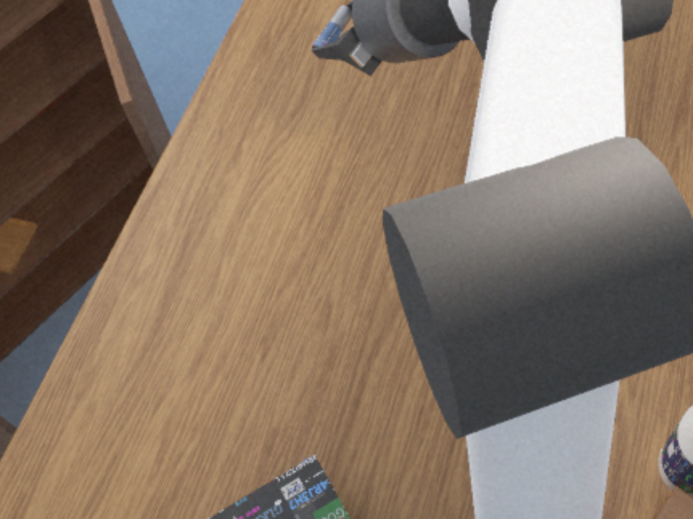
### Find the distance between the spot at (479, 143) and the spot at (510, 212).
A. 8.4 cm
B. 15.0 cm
A.

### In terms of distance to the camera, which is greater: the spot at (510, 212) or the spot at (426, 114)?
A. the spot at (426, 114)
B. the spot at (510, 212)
A.

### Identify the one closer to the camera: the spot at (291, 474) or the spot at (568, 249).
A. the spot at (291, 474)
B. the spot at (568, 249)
B.

